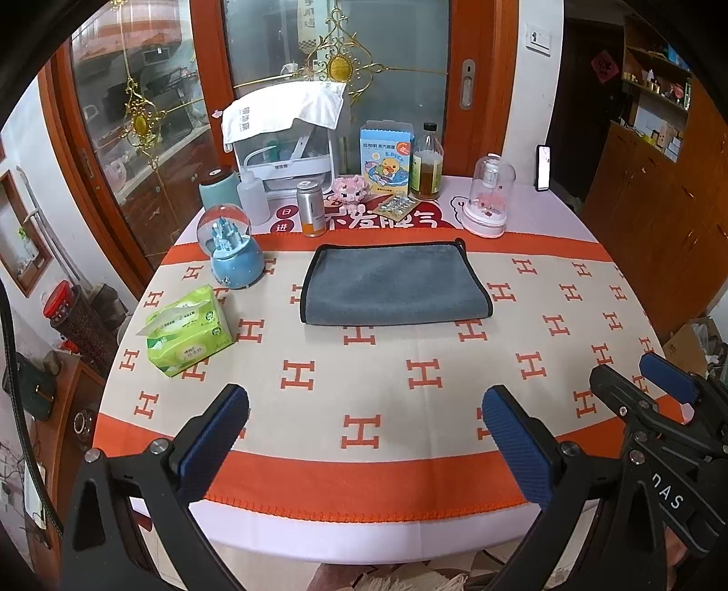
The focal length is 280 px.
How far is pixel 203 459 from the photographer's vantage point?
7.1 centimetres

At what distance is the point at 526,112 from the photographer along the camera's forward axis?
1.875ft

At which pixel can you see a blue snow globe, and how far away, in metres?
(232, 252), 0.433 metres

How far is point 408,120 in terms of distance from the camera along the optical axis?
67.1 centimetres

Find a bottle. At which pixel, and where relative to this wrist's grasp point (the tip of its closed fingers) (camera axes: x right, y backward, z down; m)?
(427,163), offset (0.152, -0.445, -0.369)

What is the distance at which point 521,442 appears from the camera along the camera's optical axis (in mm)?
76

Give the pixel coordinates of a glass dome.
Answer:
(489,200)

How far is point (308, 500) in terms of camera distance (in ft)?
0.875

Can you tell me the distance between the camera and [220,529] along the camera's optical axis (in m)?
0.230

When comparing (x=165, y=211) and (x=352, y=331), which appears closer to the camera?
(x=352, y=331)

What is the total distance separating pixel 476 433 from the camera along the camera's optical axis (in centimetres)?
31.0

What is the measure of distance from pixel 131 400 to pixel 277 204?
0.568 metres

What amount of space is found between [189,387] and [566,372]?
59.0 cm

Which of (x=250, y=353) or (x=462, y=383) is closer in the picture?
(x=462, y=383)

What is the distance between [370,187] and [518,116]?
1.710ft

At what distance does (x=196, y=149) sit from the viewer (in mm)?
738

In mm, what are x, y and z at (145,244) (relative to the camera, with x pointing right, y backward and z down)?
(-1022, -1009, -299)

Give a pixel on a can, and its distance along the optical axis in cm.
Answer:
(311, 208), 52.0 cm

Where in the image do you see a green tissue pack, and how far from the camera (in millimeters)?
(189,329), 352 millimeters

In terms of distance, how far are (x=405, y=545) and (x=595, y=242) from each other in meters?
0.821

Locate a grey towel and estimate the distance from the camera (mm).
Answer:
[395, 284], 457 mm

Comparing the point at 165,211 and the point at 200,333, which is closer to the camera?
the point at 200,333

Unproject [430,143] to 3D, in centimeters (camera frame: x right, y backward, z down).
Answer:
(15.7, -54.9, -37.7)
